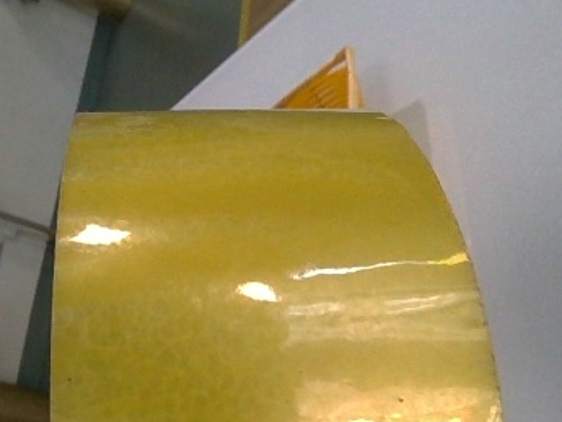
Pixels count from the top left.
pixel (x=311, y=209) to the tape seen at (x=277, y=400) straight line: 0.02 m
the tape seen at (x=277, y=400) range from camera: 0.07 m
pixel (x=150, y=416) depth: 0.06 m
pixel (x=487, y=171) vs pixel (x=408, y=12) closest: pixel (x=487, y=171)
